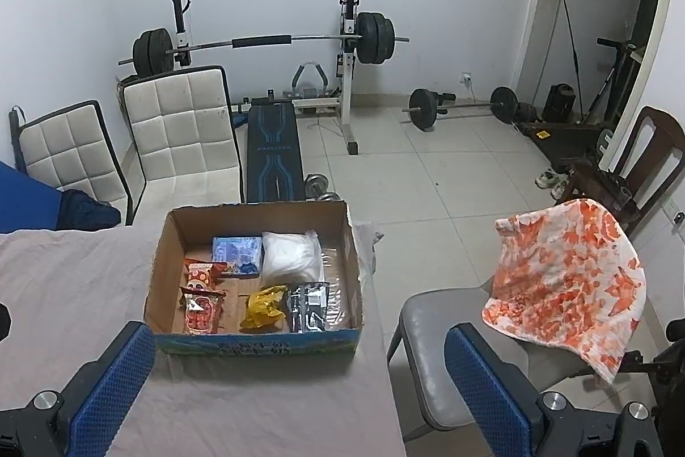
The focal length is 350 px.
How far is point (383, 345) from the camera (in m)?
0.571
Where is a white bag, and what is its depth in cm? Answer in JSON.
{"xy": [290, 260], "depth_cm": 61.8}
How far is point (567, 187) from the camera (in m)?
1.533
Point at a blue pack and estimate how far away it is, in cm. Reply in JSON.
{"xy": [236, 248], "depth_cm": 66.0}
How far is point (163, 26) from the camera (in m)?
1.872
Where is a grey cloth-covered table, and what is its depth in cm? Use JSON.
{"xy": [256, 436], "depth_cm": 47.0}
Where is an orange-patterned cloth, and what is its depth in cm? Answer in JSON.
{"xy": [568, 288], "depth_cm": 68.3}
